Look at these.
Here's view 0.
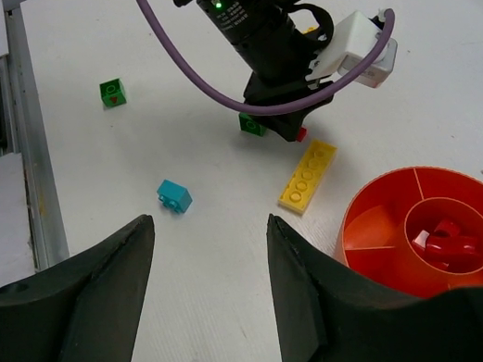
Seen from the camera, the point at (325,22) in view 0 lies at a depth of 34.4 cm.
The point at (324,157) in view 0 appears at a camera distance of 44.4 cm.
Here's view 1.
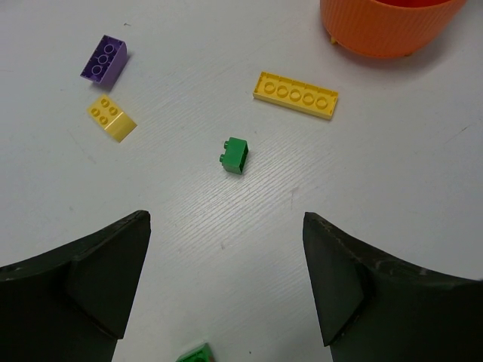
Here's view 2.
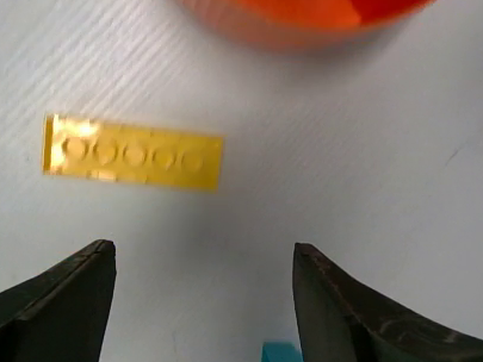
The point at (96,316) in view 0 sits 8.3 cm from the camera.
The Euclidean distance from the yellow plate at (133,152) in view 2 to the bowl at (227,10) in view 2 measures 10.6 cm.
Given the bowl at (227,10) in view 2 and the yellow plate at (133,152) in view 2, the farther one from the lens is the yellow plate.
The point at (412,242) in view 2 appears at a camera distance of 29.7 cm.
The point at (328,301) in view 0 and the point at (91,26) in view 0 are 71.3 cm apart.
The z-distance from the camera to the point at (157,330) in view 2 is 28.1 cm.
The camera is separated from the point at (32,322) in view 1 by 6.5 cm.
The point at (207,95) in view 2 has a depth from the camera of 26.4 cm.
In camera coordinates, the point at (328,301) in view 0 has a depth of 6.8 cm.
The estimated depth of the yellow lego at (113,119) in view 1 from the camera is 35.5 cm.
